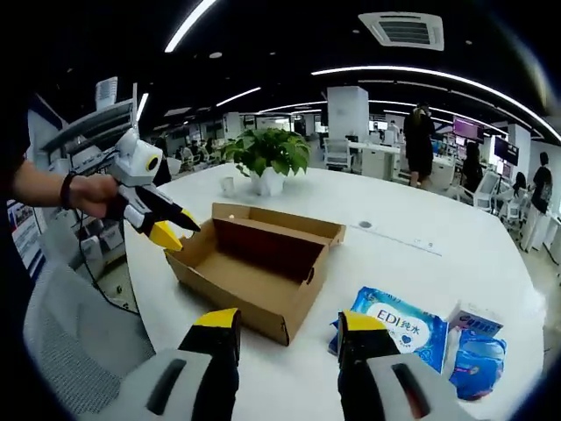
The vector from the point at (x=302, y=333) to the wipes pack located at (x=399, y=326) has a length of 0.15 metres.
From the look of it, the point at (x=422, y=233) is 0.46 metres from the camera.
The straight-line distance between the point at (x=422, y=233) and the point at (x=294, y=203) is 0.47 metres.
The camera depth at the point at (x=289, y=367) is 0.20 metres.
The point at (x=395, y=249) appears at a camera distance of 0.42 metres.
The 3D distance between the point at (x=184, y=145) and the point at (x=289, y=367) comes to 6.48 metres.
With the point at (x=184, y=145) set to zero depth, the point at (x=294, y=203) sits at -4.24 metres.
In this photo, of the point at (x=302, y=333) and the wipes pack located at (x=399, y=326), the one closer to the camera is the wipes pack located at (x=399, y=326).
